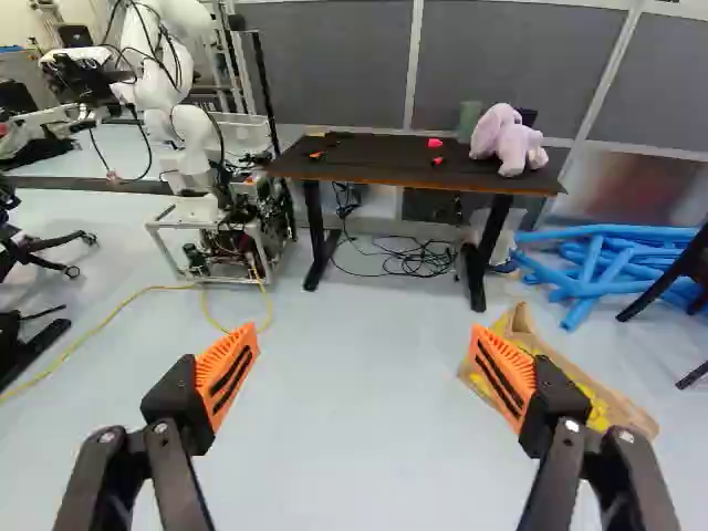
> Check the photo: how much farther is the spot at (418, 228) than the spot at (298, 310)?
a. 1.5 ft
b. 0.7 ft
a
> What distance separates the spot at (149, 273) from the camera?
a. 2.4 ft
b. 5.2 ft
b
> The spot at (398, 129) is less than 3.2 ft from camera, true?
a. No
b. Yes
a
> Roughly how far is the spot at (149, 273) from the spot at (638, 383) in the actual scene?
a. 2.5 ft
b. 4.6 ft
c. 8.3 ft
c
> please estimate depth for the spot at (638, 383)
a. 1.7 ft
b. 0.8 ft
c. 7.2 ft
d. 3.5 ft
d
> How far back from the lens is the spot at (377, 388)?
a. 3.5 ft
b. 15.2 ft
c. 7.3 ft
a
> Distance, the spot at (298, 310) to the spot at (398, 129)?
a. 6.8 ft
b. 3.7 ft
b
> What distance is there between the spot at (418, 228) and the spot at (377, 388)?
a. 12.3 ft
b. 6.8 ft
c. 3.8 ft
c
